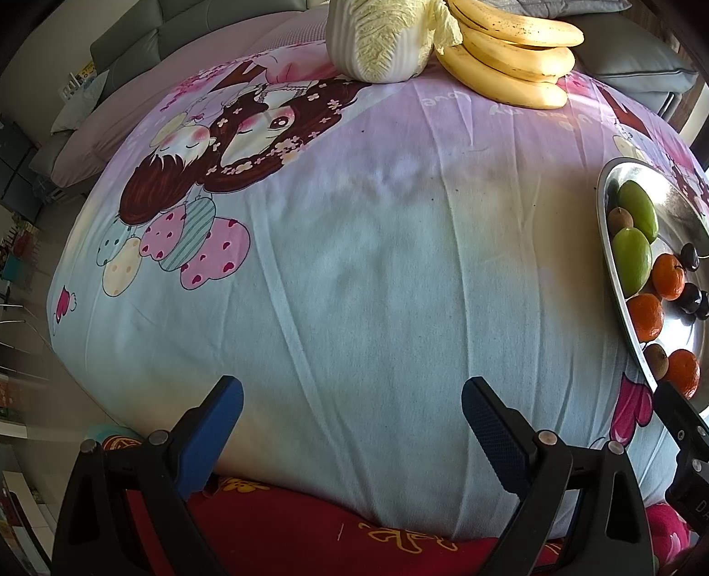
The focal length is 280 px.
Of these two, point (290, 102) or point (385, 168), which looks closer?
point (385, 168)

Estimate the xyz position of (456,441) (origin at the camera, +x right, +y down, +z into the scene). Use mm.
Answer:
(55, 81, 127)

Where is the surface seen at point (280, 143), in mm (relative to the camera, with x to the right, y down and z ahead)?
(-69, -137, 232)

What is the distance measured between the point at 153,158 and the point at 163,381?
27.2 cm

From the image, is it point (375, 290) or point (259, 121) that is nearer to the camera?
point (375, 290)

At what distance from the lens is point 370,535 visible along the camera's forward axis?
0.097 meters

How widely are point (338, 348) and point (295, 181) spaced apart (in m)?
0.136

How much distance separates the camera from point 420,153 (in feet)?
0.652

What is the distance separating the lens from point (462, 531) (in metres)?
0.106

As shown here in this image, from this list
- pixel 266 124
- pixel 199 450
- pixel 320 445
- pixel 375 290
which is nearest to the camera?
pixel 199 450

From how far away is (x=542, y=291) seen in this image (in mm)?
147

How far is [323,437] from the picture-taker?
13.8cm

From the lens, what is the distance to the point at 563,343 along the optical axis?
132 millimetres

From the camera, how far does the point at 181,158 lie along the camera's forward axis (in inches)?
10.00

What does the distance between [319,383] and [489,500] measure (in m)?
0.123

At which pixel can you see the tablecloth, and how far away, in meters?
[352, 262], 0.175 meters

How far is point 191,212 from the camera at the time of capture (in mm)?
220

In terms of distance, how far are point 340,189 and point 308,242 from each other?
1.89 inches
